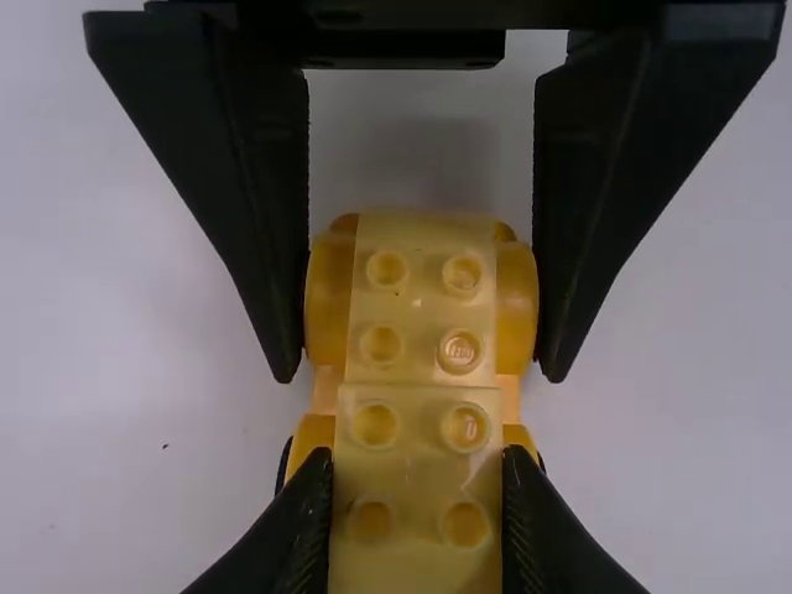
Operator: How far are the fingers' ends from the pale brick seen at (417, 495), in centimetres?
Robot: 0.7 centimetres
